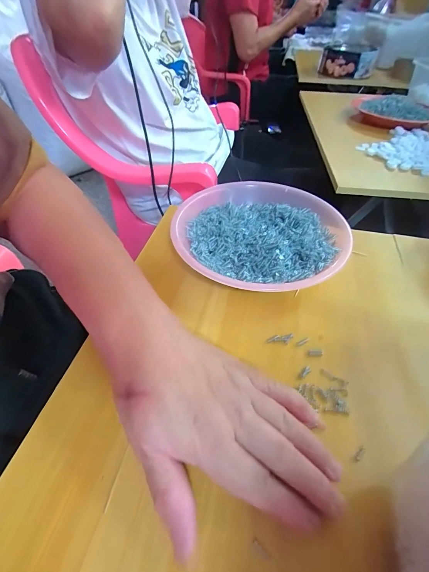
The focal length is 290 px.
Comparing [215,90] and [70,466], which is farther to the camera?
[215,90]

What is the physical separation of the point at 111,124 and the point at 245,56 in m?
0.97

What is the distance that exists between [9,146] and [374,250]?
1.223 feet

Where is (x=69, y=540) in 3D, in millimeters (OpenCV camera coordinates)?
(-83, 146, 164)

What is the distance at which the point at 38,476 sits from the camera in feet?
0.60

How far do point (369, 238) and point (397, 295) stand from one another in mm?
89

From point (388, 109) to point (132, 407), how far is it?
2.655 ft

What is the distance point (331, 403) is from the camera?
216 mm

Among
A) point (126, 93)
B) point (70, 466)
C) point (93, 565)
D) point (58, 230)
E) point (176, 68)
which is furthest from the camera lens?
point (176, 68)

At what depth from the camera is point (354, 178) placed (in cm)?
51.9

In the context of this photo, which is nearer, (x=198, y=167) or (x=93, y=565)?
(x=93, y=565)

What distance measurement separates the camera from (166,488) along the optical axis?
0.517ft

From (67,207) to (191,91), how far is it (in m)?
0.65

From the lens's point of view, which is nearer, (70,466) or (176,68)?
(70,466)

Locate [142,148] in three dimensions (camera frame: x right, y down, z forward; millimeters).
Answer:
(-158, -304, 632)

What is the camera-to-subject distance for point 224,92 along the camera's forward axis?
1.31 m

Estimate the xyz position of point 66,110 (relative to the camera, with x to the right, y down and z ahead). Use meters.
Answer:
(-0.327, -0.389, 0.634)

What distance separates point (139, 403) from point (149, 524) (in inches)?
2.79

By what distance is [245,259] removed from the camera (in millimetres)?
308

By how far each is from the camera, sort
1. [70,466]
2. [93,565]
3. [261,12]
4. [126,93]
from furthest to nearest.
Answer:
[261,12] → [126,93] → [70,466] → [93,565]

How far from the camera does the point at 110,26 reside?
0.33 meters

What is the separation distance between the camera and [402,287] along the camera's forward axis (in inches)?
12.34

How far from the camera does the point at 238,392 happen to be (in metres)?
0.18
